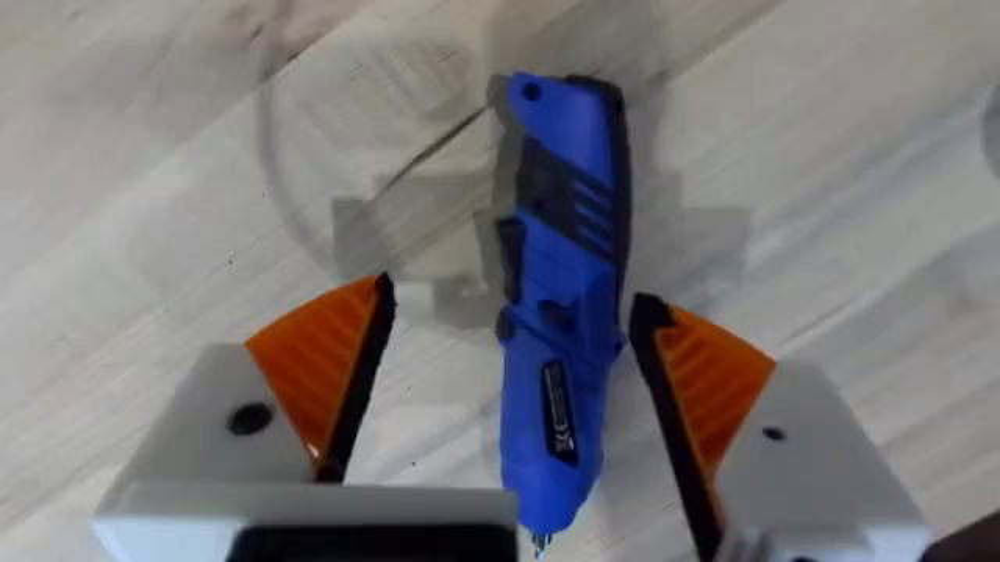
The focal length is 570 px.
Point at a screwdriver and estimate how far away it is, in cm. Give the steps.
Position in the image: (557, 297)
Opposite edges: (500, 311), (617, 315)
Apparent size = √((617 - 500)² + (315 - 311)²) = 117 px
Physical size ≈ 4.8 cm
Distance from the camera = focal length · physical size / apparent size = 570 · 4.8 / 117 = 23.4 cm
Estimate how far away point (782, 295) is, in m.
0.271
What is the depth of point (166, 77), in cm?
22.3
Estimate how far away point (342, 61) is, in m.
0.225
